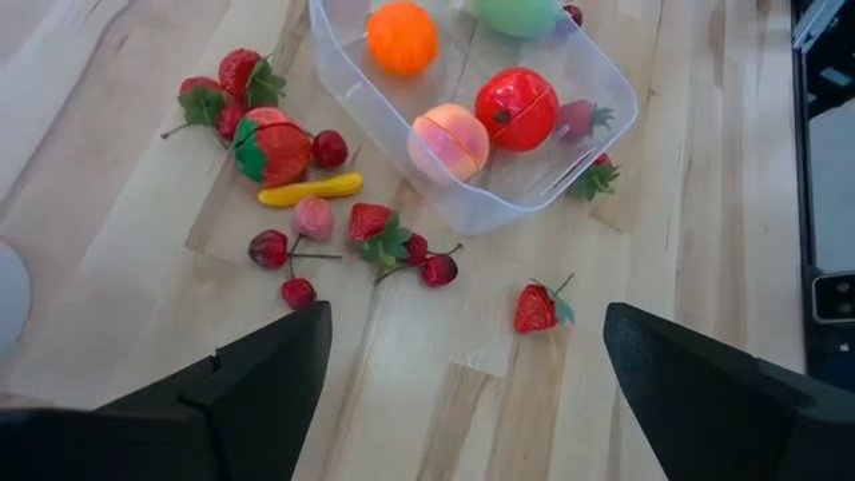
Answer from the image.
**Question:** Compared with the jaws, is the strawberry at pixel column 544, row 311 on the left or the right?
**Answer:** right

**Question:** How would the gripper need to translate, in its own coordinates, for its tips to touch the red tomato at pixel column 517, row 99?
**Answer:** right: 0.048 meters, then up: 0.048 meters, then forward: 0.215 meters

**Question:** From the wrist camera, does the small dark red berry at pixel column 269, row 245 show up left or right of the gripper?
**Answer:** left

**Question:** What's the approach distance from the fingertips to the strawberry at pixel column 544, row 311?
**Answer:** 0.155 meters

